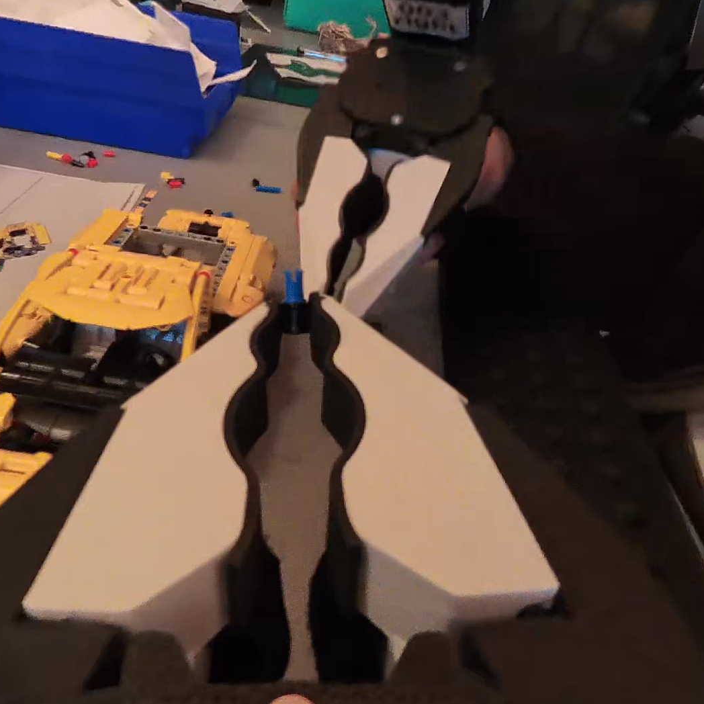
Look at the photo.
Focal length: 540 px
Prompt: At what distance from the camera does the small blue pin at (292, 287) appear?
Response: 14.2 centimetres.

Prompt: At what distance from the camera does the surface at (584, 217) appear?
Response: 34.8 centimetres.

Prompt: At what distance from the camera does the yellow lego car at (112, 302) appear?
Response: 22.4 centimetres.

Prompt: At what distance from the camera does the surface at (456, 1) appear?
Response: 23.6 centimetres.

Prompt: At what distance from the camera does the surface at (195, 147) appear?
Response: 57.2 centimetres.

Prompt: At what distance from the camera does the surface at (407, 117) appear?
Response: 26.7 centimetres.

